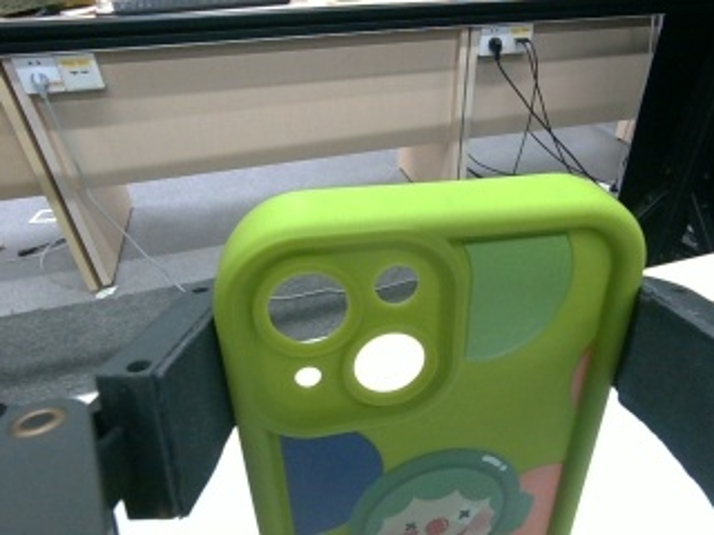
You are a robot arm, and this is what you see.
Locate the lime-green rubbery phone case with one point. If something is missing from the image, reply "unknown". Answer: (429,368)
Distance of the point at (168,386) relative to the point at (184,212)? Reply in plain English. Answer: The actual distance between the point at (184,212) and the point at (168,386) is close to 209.2 cm.
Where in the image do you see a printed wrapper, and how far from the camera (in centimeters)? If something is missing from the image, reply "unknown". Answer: unknown
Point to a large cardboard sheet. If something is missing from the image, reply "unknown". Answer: unknown
